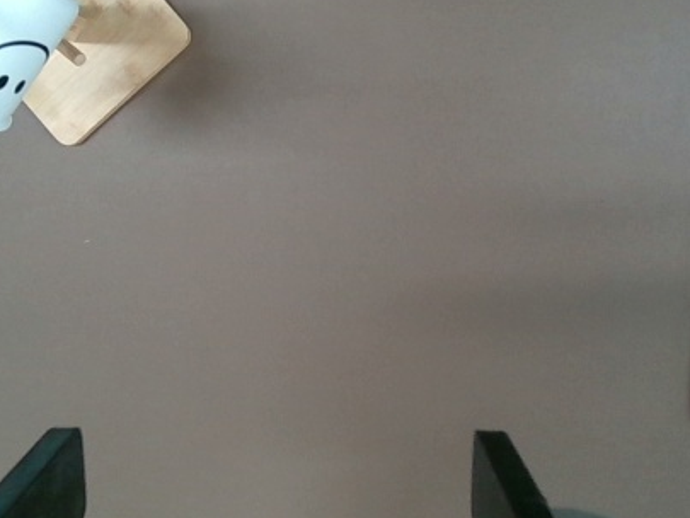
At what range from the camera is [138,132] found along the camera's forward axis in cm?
60.4

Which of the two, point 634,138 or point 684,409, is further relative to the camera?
point 684,409

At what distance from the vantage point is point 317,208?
61.4cm

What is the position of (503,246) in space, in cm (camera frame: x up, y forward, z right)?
(1.2, 61.7, 14.6)

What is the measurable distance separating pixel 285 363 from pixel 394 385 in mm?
106

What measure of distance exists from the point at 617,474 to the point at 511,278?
218mm

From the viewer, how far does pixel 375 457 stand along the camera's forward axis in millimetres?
653

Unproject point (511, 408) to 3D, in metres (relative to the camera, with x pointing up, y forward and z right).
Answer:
(-0.141, 0.643, 0.158)

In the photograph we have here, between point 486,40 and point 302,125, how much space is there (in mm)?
183

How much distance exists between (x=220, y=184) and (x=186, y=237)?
60mm

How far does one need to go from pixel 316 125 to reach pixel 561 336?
30.2cm

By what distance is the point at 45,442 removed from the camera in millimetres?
139

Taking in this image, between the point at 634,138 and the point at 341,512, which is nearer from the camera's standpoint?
the point at 634,138

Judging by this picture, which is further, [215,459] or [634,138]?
[215,459]

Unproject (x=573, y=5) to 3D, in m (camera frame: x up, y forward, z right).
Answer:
(0.225, 0.580, 0.203)

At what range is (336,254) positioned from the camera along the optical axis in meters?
0.621

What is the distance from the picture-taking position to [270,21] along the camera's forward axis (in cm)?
58.6

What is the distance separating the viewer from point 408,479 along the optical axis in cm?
65.6

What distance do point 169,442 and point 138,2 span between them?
419 mm

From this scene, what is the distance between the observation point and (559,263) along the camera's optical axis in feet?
2.030

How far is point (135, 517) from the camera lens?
2.190 feet
